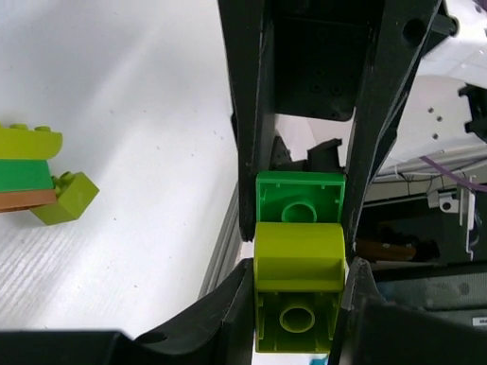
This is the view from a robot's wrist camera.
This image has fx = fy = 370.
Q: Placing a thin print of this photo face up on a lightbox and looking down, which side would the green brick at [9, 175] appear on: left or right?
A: Left
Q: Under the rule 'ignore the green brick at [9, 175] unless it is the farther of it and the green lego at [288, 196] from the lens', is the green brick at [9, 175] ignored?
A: No
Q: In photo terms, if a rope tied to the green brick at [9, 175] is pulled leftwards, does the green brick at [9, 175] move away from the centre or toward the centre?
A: Away from the centre
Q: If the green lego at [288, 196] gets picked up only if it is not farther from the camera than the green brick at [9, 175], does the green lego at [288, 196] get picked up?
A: Yes
